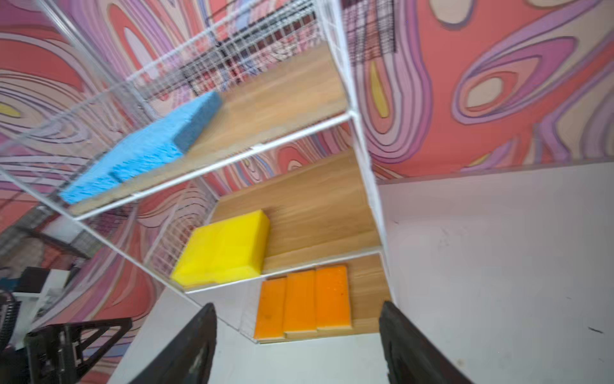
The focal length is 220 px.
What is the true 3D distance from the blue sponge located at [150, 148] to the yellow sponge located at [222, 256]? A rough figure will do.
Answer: 15 centimeters.
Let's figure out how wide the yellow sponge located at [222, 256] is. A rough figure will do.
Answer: 9 centimeters.
